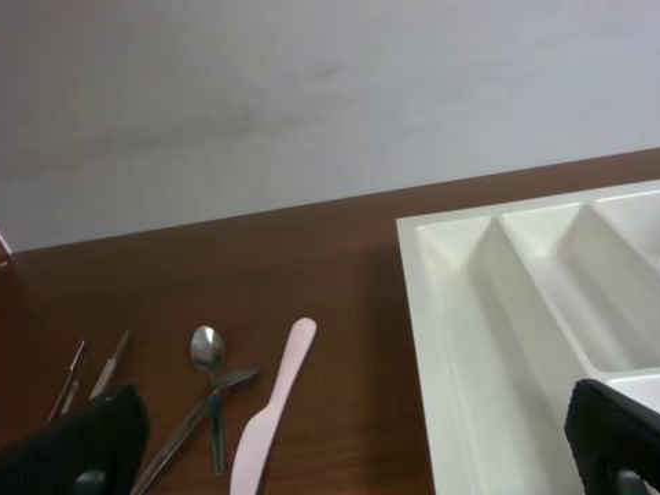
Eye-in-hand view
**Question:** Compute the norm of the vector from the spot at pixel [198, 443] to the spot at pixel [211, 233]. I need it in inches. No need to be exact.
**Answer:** 13 in

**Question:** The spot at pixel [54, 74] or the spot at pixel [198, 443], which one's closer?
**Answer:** The spot at pixel [198, 443]

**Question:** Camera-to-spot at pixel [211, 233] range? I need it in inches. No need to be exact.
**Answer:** 24 in

